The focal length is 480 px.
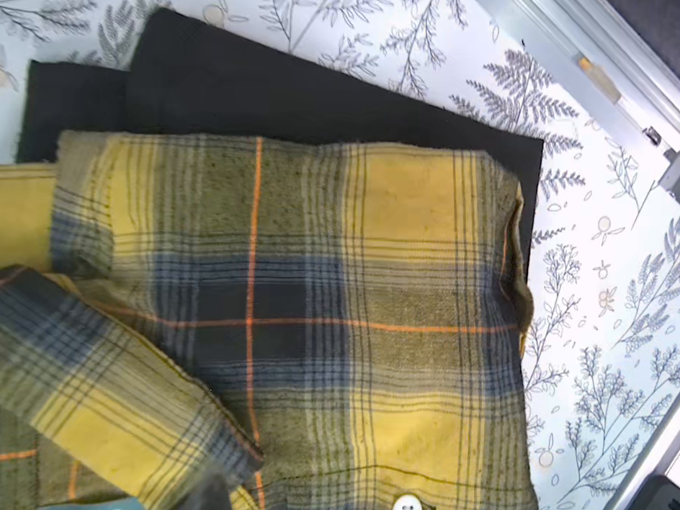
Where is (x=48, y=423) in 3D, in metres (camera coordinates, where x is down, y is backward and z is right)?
(0.053, -0.201, -0.096)

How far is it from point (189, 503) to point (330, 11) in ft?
0.732

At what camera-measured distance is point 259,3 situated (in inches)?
9.94

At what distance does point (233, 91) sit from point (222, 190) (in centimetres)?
6.0

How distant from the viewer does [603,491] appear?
27.1 cm

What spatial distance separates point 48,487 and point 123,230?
0.092 m

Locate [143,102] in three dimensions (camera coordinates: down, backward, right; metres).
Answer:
(-0.062, -0.232, -0.080)

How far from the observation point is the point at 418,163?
19.2 cm

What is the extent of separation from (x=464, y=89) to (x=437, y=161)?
0.083m

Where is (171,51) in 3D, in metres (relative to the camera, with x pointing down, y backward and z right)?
(-0.085, -0.234, -0.071)

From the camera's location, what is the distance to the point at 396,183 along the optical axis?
0.193 m

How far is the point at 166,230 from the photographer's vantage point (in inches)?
7.97

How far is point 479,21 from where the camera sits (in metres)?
0.249

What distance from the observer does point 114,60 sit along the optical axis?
258 mm

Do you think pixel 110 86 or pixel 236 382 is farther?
pixel 110 86

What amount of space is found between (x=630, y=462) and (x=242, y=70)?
0.298 meters

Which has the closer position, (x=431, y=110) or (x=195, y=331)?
(x=195, y=331)

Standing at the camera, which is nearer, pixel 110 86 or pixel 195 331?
pixel 195 331

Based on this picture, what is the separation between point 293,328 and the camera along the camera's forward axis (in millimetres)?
200

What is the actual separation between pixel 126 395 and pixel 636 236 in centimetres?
26.1

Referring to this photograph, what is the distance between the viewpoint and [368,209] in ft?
0.636
